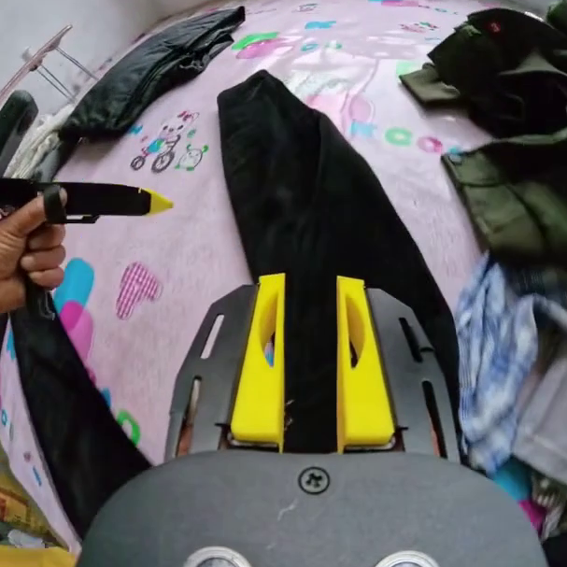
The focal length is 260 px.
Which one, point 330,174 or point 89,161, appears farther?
point 89,161

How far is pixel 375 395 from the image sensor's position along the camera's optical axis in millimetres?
66

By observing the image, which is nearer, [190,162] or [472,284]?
[472,284]

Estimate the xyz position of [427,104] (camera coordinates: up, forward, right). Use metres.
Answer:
(0.280, 0.311, 0.220)

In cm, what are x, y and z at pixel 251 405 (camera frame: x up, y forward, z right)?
(-3.2, 6.6, -0.9)

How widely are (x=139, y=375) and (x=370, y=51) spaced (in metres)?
0.696

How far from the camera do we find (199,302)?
11.62 inches

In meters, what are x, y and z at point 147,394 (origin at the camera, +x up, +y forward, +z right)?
(-0.131, 0.274, -0.163)

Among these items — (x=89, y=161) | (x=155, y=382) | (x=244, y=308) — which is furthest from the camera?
(x=89, y=161)

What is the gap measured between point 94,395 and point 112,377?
0.129 feet

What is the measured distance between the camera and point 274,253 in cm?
27.8

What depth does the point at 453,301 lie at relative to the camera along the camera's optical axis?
22.2 cm

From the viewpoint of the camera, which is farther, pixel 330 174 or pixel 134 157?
pixel 134 157

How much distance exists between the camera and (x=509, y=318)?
17.8cm

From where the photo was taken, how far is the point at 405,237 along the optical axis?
246 millimetres

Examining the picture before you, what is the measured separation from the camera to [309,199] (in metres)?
0.288

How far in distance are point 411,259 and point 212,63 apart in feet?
2.325

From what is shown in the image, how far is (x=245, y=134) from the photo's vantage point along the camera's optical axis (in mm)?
357

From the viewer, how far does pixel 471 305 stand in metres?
0.202

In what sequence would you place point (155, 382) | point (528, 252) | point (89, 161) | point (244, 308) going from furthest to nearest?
1. point (89, 161)
2. point (155, 382)
3. point (528, 252)
4. point (244, 308)

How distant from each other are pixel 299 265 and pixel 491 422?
0.235m

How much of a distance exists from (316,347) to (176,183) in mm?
328

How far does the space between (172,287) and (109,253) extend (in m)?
0.165
